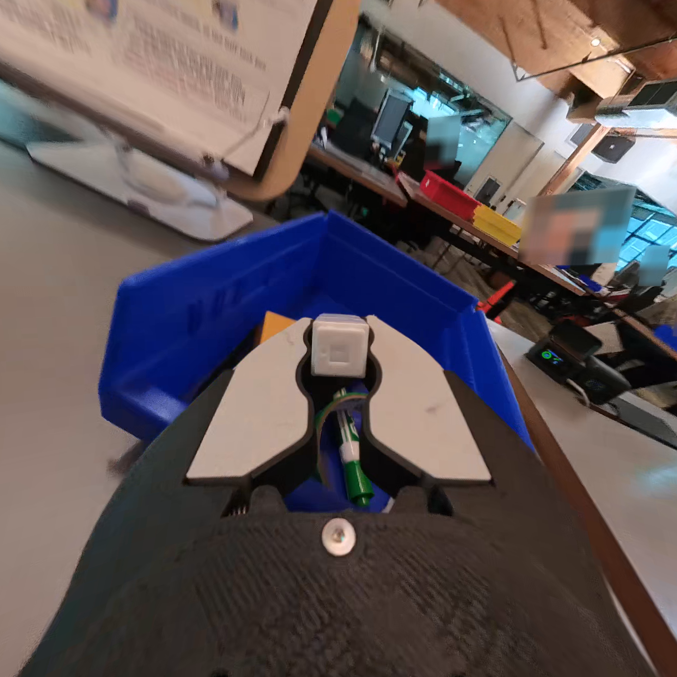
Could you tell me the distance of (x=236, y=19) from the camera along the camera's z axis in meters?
0.26

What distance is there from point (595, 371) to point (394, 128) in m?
2.24

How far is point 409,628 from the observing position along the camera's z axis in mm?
40

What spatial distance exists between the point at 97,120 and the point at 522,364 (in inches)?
25.44

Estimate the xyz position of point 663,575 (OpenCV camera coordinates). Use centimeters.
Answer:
(31.1, 22.8, 27.2)

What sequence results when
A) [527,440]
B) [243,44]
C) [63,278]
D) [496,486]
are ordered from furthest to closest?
[243,44] → [63,278] → [527,440] → [496,486]

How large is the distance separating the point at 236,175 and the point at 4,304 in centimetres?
21.0

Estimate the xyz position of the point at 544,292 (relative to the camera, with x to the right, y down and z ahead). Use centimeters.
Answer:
(127.0, -28.4, 175.0)

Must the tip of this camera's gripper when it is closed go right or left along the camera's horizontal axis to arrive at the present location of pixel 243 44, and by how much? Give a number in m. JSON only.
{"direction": "left", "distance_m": 0.089}

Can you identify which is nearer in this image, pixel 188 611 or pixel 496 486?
pixel 188 611

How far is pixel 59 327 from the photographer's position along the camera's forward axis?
19.5cm

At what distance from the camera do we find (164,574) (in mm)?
45

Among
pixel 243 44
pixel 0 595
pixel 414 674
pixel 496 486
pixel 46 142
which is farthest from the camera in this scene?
pixel 46 142

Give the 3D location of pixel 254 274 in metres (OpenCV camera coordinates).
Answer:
(-0.065, -0.049, 0.220)

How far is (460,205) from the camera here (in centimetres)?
153.9

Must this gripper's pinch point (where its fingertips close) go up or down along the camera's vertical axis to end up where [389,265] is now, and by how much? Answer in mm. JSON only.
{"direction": "up", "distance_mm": 83}

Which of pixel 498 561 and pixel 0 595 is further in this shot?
pixel 0 595

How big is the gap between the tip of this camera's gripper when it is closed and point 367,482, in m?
0.12

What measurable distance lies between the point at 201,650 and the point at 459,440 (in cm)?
6.1

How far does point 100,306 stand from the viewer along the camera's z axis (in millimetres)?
221

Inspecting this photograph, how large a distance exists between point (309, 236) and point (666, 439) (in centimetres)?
80.0

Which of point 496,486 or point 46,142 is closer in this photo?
point 496,486

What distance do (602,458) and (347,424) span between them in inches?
16.02

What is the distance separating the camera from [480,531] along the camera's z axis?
5.1 cm

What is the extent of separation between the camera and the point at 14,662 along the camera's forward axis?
10.1 cm

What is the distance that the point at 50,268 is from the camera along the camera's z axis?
0.743ft

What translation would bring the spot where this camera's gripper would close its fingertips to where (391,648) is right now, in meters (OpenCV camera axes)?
(0.007, 0.050, -0.106)
